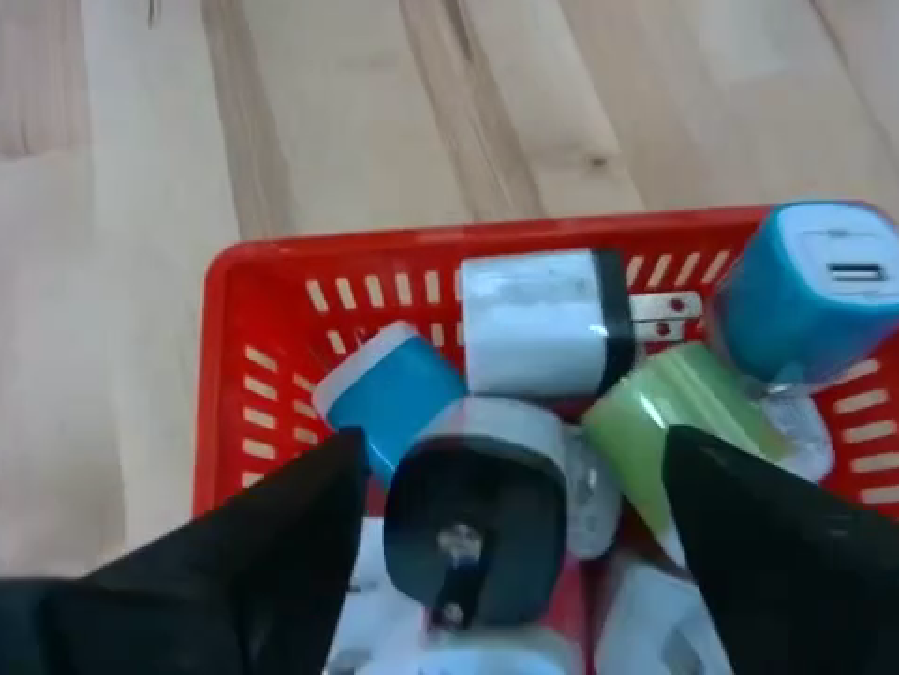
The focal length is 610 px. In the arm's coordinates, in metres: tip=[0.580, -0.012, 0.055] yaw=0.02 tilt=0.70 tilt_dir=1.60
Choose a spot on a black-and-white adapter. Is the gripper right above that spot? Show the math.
Black-and-white adapter: at (474, 525)
Going straight down, the gripper lands at: (520, 448)
Error right in the image ≈ -0.009 m
Error up in the image ≈ -0.014 m
Image right, in the arm's axes = (cos(yaw), sin(yaw)) = (cos(0.02), sin(0.02)) = (1.000, 0.020)
Image up, in the arm's axes = (-sin(yaw), cos(yaw)) = (-0.020, 1.000)
Move = error right · image right + error up · image up = -0.009 · (1.000, 0.020) + (-0.014) · (-0.020, 1.000) = (-0.009, -0.014) m
New position = tip + move = (0.580, -0.012) + (-0.009, -0.014) = (0.571, -0.026) m
Length of the move = √((-0.009)² + (-0.014)²) = 0.017 m
Lined up (within 0.02 m)? 0.017 < 0.02, so yes
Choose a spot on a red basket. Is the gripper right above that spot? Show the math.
Red basket: at (263, 300)
Going straight down, the gripper lands at: (520, 448)
Error right in the image ≈ -0.055 m
Error up in the image ≈ 0.035 m
Image right, in the arm's axes = (cos(yaw), sin(yaw)) = (cos(0.02), sin(0.02)) = (1.000, 0.020)
Image up, in the arm's axes = (-sin(yaw), cos(yaw)) = (-0.020, 1.000)
Move = error right · image right + error up · image up = -0.055 · (1.000, 0.020) + 0.035 · (-0.020, 1.000) = (-0.056, 0.034) m
New position = tip + move = (0.580, -0.012) + (-0.056, 0.034) = (0.524, 0.022) m
Length of the move = √((-0.056)² + 0.034²) = 0.066 m
Lined up (within 0.02 m)? 0.066 ≥ 0.02, so no
